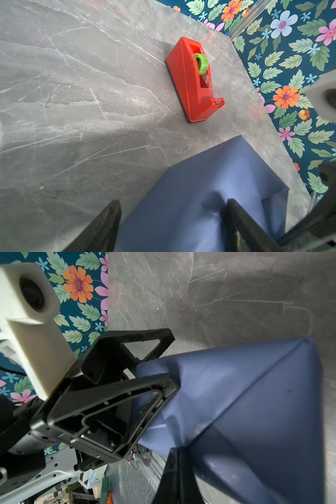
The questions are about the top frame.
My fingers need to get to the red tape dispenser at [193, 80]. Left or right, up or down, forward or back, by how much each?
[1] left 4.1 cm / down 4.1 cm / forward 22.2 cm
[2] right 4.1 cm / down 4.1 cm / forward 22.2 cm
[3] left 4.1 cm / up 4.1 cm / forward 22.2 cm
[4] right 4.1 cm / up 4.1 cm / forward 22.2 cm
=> 4
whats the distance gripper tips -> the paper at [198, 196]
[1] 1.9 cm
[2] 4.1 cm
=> 1
